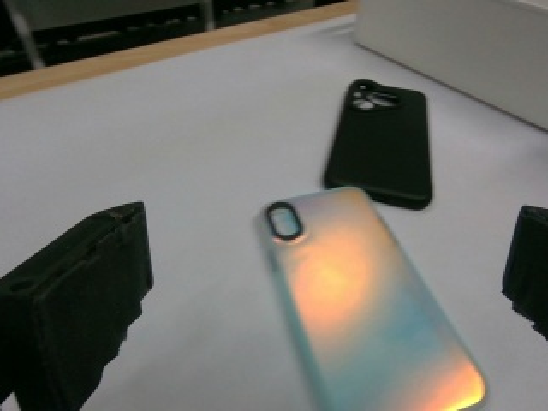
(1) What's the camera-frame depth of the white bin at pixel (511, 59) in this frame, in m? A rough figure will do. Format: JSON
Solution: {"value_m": 0.32}
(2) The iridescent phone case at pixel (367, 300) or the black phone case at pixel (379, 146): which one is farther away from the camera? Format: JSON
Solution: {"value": "black phone case"}
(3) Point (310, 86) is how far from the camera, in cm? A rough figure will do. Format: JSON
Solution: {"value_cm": 38}
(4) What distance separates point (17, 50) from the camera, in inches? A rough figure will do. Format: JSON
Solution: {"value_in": 59}
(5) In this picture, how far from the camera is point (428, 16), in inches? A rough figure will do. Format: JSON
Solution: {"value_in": 14}
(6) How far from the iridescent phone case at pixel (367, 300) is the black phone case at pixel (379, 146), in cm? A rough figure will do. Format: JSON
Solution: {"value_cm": 13}
